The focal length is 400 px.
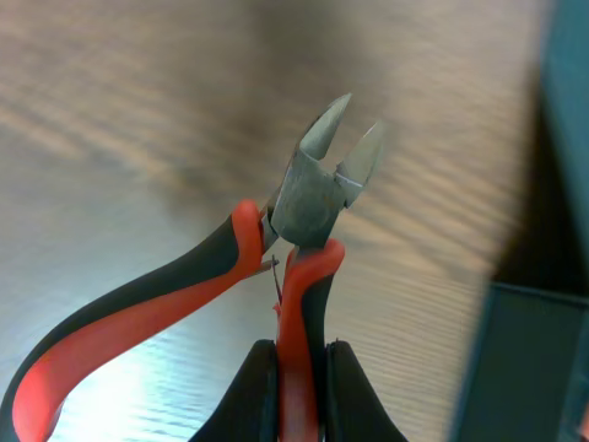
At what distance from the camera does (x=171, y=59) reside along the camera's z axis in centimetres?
21.7

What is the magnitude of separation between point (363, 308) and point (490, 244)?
99mm

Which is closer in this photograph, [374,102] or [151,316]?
[151,316]

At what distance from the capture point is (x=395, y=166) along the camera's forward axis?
24.7 centimetres

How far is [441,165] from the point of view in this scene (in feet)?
0.833

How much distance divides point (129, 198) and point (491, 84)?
23.9 centimetres

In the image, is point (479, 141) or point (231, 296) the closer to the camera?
point (231, 296)

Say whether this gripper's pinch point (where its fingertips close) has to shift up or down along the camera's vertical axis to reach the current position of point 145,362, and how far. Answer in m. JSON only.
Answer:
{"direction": "down", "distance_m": 0.041}

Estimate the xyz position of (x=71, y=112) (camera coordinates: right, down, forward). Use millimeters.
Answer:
(-113, -55, 206)

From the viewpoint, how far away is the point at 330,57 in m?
0.238

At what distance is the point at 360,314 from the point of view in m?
0.240

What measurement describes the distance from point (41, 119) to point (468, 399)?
11.50 inches

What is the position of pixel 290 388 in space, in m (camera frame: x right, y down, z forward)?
(-0.001, 0.034, 0.081)

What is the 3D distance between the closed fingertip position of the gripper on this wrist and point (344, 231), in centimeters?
14.8

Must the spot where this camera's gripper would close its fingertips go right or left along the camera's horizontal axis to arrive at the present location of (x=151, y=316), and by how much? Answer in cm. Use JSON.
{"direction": "left", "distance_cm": 3.2}

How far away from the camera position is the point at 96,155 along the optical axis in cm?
20.8

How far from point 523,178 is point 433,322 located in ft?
0.386

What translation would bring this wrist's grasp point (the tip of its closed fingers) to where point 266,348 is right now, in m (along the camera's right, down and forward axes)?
(-0.008, -0.006, -0.008)

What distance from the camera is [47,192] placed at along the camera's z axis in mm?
203

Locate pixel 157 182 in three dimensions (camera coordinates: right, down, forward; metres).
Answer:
(-0.073, -0.021, 0.215)

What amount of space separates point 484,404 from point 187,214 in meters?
0.207

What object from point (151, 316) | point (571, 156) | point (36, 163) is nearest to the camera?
point (151, 316)

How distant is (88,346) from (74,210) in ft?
0.467

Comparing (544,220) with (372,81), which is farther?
(544,220)

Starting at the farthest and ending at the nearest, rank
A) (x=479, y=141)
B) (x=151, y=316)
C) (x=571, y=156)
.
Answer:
1. (x=479, y=141)
2. (x=571, y=156)
3. (x=151, y=316)

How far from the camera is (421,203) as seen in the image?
0.821 feet

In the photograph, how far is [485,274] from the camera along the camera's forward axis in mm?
261
